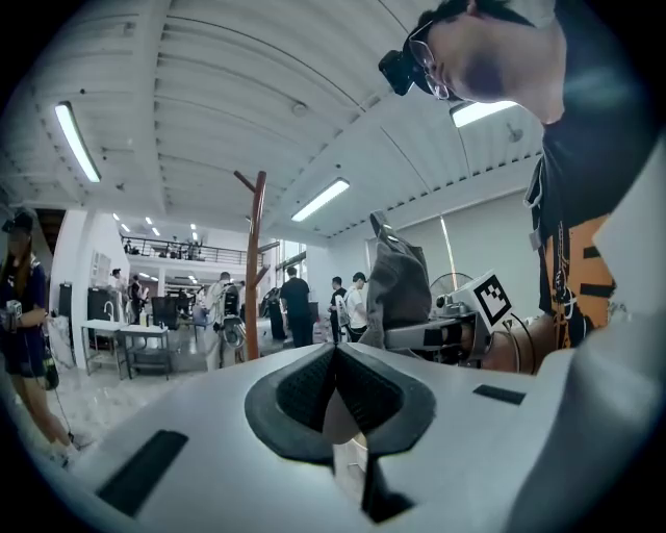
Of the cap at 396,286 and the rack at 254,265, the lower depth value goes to the cap.
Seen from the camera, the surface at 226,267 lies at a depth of 5.35 meters.
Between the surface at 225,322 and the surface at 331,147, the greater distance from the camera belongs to the surface at 225,322.
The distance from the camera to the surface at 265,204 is 2.51 meters.
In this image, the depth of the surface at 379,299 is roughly 0.16 meters.
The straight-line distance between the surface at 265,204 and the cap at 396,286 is 2.87 meters.
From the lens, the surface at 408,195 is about 2.47 meters away.
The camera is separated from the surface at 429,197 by 2.41 meters.
